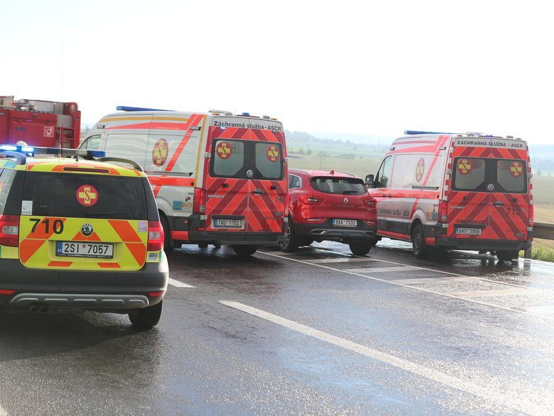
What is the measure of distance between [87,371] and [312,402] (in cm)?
177

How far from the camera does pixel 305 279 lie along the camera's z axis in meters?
12.4

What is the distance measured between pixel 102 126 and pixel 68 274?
9.20 metres

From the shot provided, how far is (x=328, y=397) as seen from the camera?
5753 millimetres

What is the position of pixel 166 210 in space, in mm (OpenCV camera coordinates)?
(-1899, 49, 14349)

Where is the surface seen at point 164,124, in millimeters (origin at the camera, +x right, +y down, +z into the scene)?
(-1988, -1477, 14685)

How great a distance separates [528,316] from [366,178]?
927cm

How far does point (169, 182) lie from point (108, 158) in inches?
225

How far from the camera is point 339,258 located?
16.0m

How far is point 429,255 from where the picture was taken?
17367mm

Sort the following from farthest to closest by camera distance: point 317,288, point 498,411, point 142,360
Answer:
point 317,288, point 142,360, point 498,411

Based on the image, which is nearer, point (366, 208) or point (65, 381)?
point (65, 381)

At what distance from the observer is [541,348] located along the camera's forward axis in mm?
7888

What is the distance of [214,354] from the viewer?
6.97m

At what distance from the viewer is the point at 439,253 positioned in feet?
60.2

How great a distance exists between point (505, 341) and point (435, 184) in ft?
27.2

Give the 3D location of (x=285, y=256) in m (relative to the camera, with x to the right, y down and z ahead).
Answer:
(0.16, 0.92, 15.78)

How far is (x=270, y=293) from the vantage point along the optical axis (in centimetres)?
1077

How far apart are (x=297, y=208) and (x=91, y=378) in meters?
10.4

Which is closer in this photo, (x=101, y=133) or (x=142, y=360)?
(x=142, y=360)

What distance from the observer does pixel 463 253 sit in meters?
18.8

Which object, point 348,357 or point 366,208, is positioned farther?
point 366,208

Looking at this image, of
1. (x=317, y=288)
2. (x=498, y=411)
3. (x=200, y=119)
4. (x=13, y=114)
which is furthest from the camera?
(x=13, y=114)
